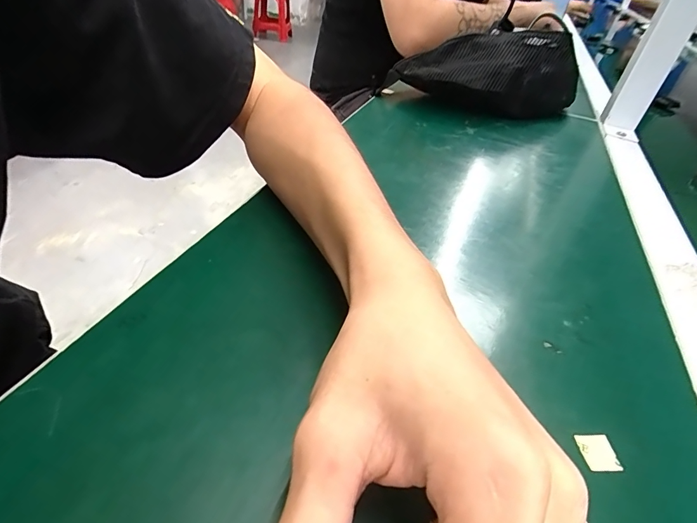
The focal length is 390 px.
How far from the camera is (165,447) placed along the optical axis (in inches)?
6.13

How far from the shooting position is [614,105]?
494 millimetres

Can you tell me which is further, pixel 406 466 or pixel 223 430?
pixel 223 430

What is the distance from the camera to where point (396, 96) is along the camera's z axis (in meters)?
0.550

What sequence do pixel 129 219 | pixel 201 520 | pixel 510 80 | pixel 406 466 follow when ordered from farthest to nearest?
pixel 129 219 > pixel 510 80 > pixel 201 520 > pixel 406 466

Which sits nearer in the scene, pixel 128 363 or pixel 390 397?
pixel 390 397

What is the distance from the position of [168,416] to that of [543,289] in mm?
232

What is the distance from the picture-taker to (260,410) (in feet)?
0.568

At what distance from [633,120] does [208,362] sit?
22.61 inches

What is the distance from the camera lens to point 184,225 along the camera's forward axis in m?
1.494

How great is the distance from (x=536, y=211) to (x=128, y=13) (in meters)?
0.323

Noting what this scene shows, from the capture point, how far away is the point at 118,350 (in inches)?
7.39

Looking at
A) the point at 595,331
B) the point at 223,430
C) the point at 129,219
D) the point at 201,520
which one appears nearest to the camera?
the point at 201,520

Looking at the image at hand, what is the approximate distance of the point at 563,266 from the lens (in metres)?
0.278

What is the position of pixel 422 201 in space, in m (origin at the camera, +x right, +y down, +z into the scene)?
(0.062, -0.050, 0.328)

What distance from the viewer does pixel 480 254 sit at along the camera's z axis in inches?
11.25

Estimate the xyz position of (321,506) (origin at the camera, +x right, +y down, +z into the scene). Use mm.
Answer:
(-8, 68, 108)

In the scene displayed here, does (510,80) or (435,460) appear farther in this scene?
(510,80)

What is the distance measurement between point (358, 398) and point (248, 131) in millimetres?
254

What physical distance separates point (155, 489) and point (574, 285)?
260 millimetres

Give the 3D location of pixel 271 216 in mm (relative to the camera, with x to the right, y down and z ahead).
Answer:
(-57, -33, 289)

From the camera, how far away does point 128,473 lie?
0.480 ft

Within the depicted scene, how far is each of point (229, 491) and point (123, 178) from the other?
1.708 m
